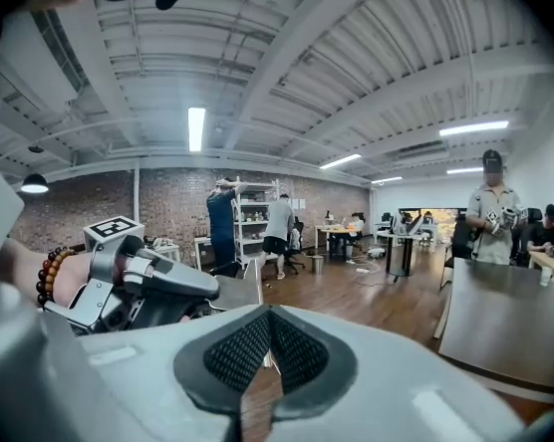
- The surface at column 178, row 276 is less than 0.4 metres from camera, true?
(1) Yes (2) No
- (1) Yes
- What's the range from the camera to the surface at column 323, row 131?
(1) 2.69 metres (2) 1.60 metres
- (1) 2.69 metres
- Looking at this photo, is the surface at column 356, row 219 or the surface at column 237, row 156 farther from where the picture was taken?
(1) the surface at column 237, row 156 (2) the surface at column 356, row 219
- (2) the surface at column 356, row 219
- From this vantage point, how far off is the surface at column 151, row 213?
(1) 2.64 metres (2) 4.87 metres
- (1) 2.64 metres
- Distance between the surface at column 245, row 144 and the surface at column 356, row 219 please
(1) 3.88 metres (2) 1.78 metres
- (1) 3.88 metres
